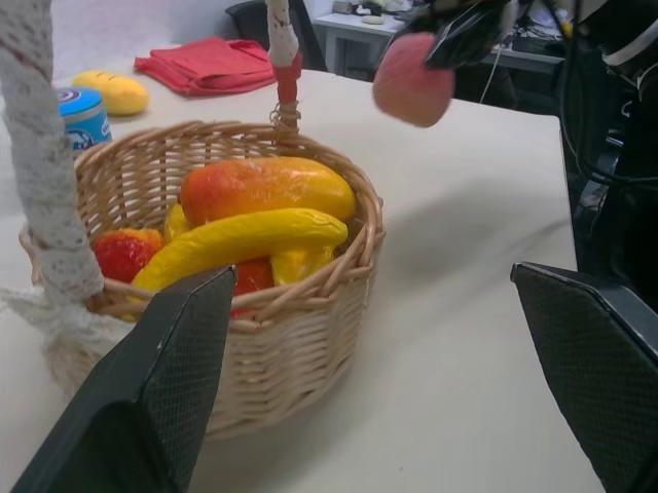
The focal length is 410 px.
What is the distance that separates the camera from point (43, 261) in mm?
138

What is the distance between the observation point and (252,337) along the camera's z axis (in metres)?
0.172

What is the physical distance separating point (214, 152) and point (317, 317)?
0.610 feet

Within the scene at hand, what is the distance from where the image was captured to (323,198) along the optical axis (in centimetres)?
26.1

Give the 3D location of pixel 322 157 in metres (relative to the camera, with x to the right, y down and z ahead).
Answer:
(-0.005, -0.068, 0.300)

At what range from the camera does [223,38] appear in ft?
3.162

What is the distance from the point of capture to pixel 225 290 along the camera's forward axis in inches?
3.69

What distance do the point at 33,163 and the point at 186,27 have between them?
906 mm

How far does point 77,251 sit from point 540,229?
40.1cm

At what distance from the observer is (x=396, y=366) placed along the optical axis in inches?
10.34

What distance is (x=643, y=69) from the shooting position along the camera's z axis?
0.316 m

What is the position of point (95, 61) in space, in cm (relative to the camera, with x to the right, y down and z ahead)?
(-42.9, -34.5, 73.1)

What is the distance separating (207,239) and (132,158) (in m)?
0.099

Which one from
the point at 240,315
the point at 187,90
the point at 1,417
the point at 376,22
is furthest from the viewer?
the point at 376,22

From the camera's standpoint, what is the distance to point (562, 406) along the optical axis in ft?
0.267

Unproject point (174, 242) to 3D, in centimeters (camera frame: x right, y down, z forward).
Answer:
(-8.9, -0.3, 23.3)

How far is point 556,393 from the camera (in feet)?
0.274

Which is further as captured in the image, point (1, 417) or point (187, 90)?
point (187, 90)

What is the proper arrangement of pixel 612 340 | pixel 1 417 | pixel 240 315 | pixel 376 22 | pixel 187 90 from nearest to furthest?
1. pixel 612 340
2. pixel 240 315
3. pixel 1 417
4. pixel 187 90
5. pixel 376 22

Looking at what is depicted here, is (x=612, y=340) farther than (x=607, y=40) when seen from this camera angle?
No

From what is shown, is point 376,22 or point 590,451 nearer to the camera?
point 590,451

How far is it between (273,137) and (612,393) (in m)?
0.282

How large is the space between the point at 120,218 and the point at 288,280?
13.4 cm
